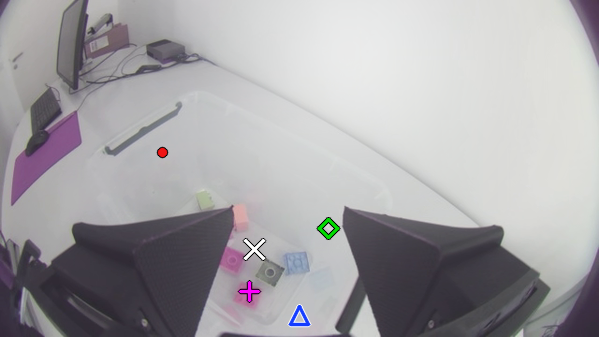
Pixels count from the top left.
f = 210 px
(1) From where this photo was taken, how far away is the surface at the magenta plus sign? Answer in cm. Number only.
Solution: 23.7
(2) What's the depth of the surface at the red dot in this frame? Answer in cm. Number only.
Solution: 25.4
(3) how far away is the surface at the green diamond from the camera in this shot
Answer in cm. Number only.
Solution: 25.8
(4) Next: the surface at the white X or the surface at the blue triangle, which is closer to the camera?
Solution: surface at the blue triangle
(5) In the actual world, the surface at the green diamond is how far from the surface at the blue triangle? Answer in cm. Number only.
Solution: 13.7
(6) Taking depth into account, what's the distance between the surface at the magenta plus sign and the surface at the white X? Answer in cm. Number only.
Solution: 7.5
